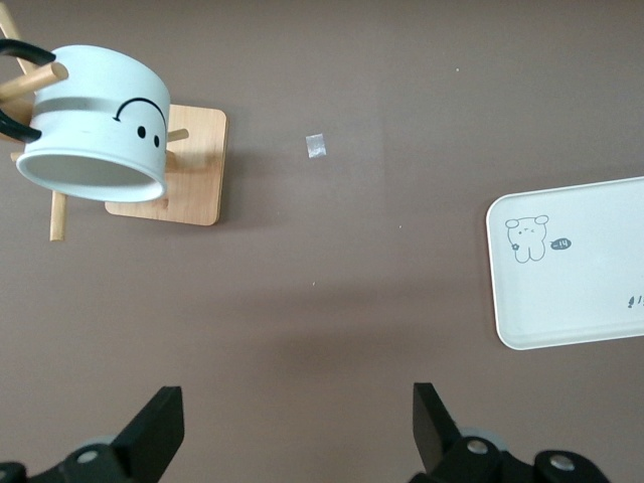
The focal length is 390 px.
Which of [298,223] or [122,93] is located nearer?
[122,93]

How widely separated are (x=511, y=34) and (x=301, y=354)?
0.528 m

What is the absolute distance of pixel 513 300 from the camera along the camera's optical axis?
54.7 centimetres

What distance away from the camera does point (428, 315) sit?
0.555 m

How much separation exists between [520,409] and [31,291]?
0.739 meters

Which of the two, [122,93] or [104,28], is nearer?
[122,93]

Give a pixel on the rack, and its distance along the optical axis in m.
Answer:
(186, 151), 0.539 m

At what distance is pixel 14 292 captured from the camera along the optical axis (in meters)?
0.573

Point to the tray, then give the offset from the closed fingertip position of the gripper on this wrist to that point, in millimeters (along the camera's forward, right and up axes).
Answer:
(574, 261), offset (376, 358, 41)

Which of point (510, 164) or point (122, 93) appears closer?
point (122, 93)

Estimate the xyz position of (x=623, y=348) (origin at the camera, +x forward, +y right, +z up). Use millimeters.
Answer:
(549, 424, -146)

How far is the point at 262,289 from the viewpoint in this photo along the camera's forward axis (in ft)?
1.837

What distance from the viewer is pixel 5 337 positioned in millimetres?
579

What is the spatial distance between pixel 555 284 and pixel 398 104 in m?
0.334

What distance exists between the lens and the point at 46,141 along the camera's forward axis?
0.252m

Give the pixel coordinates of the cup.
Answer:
[97,122]

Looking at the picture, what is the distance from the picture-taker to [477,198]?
539mm

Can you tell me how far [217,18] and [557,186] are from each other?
0.521 metres

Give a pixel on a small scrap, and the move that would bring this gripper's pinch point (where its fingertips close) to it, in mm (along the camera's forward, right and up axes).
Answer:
[315,144], offset (376, -3, 203)

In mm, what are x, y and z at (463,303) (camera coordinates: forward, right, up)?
(552, 196, -81)

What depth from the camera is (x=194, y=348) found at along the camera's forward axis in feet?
1.873
